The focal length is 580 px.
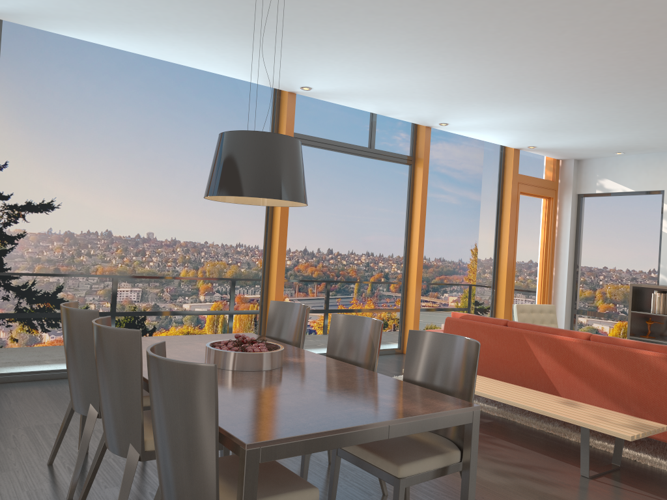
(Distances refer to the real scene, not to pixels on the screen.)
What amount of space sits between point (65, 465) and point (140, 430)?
48.7 inches

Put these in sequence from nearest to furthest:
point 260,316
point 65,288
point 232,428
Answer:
point 232,428, point 65,288, point 260,316

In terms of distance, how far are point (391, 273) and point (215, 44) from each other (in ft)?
12.9

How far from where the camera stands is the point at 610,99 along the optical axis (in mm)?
6115

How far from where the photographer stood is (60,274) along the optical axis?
17.8 ft

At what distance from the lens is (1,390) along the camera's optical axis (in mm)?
4907

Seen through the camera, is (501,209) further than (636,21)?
Yes

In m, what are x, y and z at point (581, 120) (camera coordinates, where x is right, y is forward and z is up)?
(3.04, 7.09, 1.53)

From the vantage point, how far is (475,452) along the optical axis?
101 inches

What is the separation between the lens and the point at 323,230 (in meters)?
7.19

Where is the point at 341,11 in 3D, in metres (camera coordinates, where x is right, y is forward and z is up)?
(0.06, 4.31, 1.74)

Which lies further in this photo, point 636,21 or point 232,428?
point 636,21

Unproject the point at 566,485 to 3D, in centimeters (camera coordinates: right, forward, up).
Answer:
(144, 358, -149)

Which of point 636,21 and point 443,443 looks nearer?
point 443,443

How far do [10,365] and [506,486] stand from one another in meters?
4.32

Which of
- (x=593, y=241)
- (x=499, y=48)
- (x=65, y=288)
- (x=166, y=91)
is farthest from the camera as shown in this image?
(x=593, y=241)

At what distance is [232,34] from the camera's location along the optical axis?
16.1ft

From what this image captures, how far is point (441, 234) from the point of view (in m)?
8.44

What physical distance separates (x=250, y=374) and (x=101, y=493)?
3.46 ft

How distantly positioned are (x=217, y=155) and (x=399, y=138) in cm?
520

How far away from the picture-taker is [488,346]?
16.8 feet

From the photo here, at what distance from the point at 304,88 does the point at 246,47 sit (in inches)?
49.4

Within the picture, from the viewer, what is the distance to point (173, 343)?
3656 millimetres
